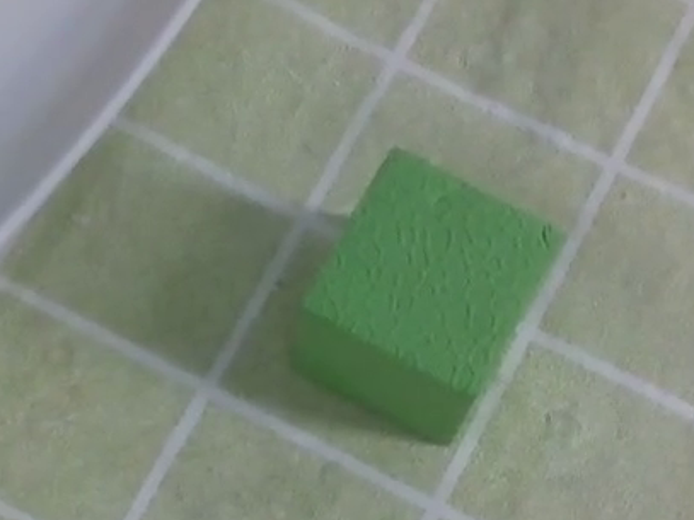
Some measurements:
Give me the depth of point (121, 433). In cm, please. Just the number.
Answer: 28.6
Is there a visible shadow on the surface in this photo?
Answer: Yes, a shadow is visible on the surface.
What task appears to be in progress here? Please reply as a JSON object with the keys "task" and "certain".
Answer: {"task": "possibly approaching the green cube to pick it up", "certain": false}
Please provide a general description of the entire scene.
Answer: A green cube with a textured top rests on a pale green surface marked with a grid of whitish lines, and a shadow extends to its left. Part of a smooth, pale grey or white object is visible in the upper left corner.
